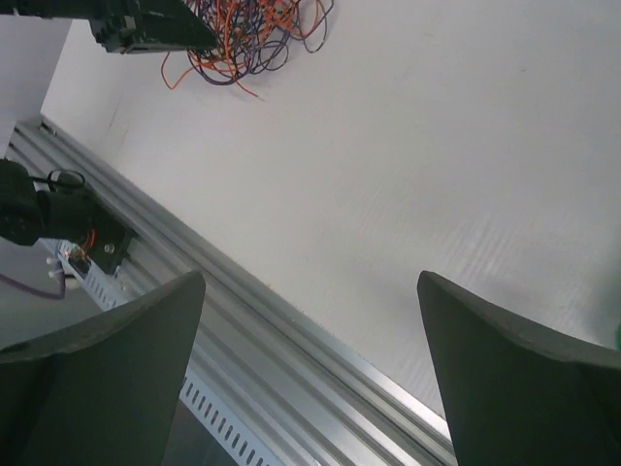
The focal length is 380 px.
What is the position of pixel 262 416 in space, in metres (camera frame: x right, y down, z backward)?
(-0.051, 0.182, -0.370)

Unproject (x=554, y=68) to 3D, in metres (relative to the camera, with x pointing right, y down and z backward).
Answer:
(0.174, -0.119, -0.274)

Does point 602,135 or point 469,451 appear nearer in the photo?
point 469,451

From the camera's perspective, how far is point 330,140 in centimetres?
36.0

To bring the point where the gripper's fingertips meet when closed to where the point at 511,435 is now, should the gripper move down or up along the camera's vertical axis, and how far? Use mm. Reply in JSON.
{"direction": "down", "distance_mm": 27}

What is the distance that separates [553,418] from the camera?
0.067 m

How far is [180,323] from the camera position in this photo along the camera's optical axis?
0.405 feet

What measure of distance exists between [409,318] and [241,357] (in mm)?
181

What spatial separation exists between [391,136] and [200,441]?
375 millimetres

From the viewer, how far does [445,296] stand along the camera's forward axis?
123 millimetres

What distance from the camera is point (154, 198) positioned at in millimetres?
474

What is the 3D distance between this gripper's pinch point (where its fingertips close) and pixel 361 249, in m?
0.194

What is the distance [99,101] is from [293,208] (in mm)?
377

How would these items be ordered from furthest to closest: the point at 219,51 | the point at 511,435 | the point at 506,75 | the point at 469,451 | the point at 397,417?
the point at 219,51 → the point at 397,417 → the point at 506,75 → the point at 469,451 → the point at 511,435

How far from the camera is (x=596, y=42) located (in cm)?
26.4

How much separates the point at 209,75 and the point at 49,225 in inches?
10.69

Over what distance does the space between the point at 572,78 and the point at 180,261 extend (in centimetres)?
40.9

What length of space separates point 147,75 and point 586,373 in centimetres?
56.2

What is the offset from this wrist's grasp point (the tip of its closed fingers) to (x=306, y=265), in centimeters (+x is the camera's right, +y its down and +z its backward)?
(-0.7, 1.4, -21.5)

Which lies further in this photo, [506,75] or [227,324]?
[227,324]

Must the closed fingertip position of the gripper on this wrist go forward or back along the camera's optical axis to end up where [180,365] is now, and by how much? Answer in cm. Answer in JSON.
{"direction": "back", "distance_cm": 2.6}

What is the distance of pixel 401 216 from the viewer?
323 mm

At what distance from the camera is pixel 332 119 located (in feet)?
1.184

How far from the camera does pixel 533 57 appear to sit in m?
0.281

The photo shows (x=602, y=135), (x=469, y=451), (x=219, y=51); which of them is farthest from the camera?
(x=219, y=51)

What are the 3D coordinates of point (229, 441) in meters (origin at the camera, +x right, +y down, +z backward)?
(-0.088, 0.216, -0.387)

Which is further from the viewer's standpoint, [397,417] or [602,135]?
[397,417]
